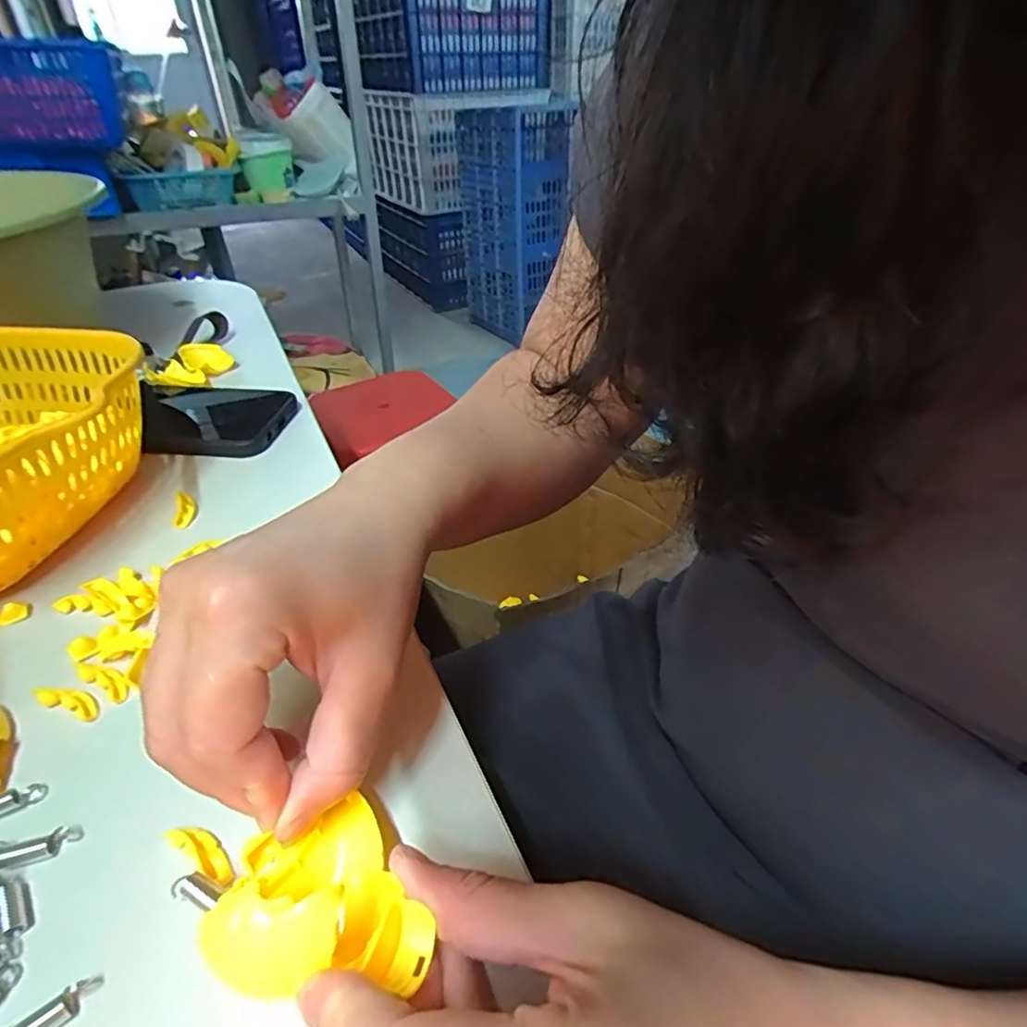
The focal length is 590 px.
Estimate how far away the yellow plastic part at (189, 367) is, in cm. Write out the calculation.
Edge pixels: (142, 367), (236, 363)
Real size ≈ 8.0 cm
Size in pixels = √((236 - 142)² + (367 - 363)²) = 94 px
Depth = focal length × real size / size in pixels = 590 × 8.0 / 94 = 50.2 cm
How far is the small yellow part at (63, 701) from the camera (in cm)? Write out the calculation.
Edge pixels: (34, 691), (98, 716)
Real size ≈ 2.9 cm
Size in pixels = √((98 - 34)² + (716 - 691)²) = 69 px
Depth = focal length × real size / size in pixels = 590 × 2.9 / 69 = 24.8 cm
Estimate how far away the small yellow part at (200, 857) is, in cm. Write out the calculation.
Edge pixels: (173, 828), (230, 885)
Real size ≈ 2.7 cm
Size in pixels = √((230 - 173)² + (885 - 828)²) = 81 px
Depth = focal length × real size / size in pixels = 590 × 2.7 / 81 = 19.7 cm
